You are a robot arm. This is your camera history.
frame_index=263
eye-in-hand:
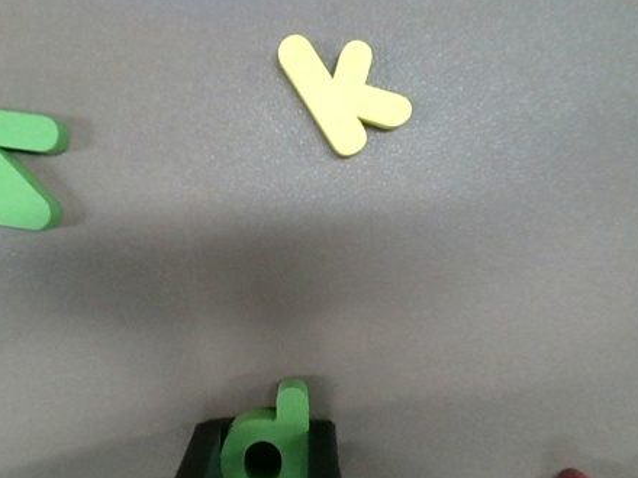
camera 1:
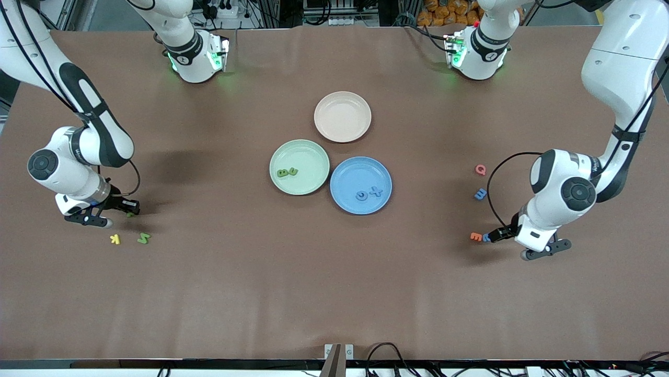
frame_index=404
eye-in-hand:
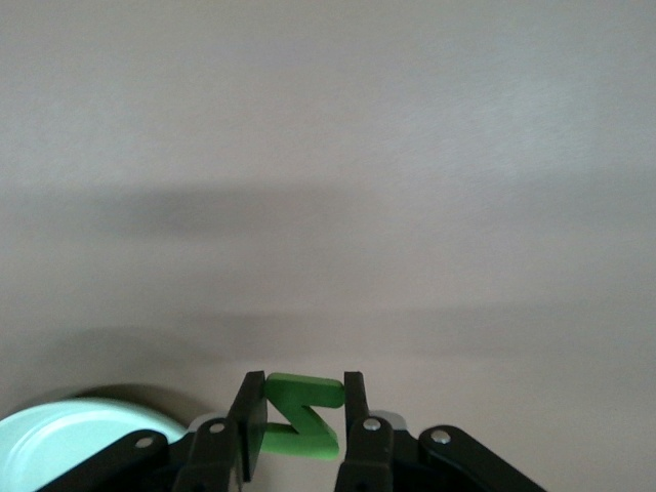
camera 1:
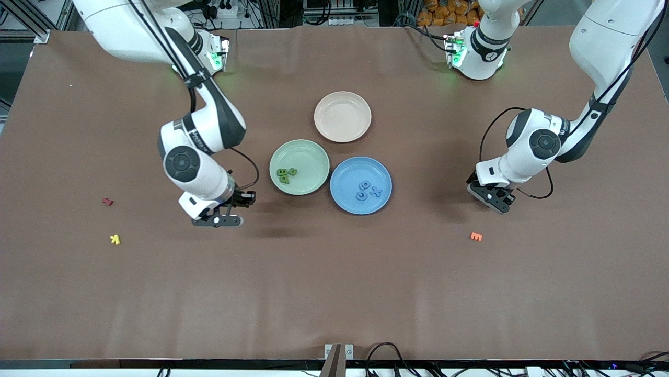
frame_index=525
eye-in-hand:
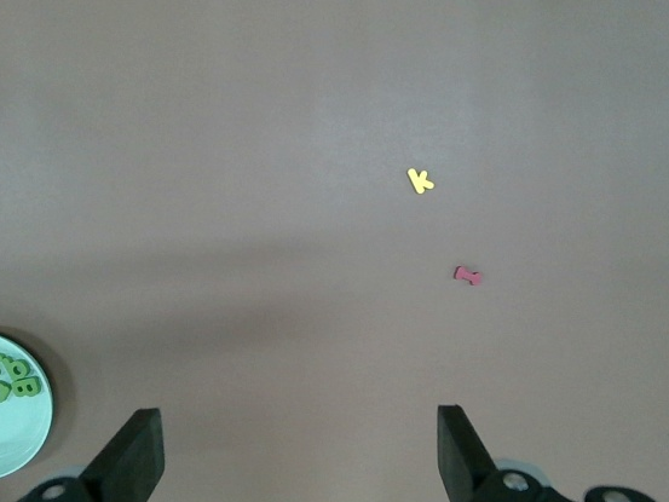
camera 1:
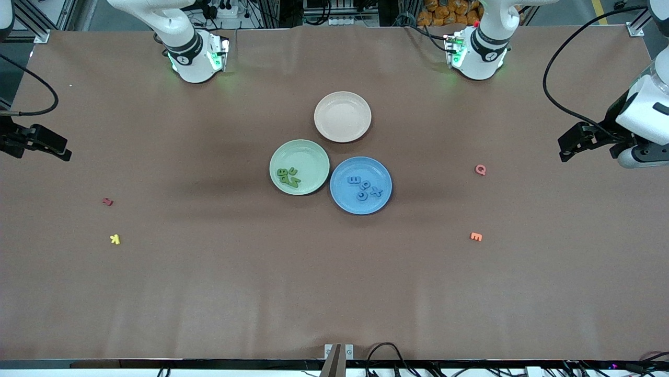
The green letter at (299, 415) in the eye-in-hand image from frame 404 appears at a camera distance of 0.149 meters.
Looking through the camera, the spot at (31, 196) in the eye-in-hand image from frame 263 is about 0.140 meters away.
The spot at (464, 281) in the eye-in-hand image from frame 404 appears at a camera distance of 0.252 meters.
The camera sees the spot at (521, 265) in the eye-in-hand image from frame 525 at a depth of 0.609 meters.
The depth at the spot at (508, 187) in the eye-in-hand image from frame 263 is 0.152 meters.
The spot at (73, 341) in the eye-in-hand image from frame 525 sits 0.600 meters from the camera.
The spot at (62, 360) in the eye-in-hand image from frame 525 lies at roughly 0.603 meters from the camera.
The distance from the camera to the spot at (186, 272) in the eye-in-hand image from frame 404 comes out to 0.254 meters.
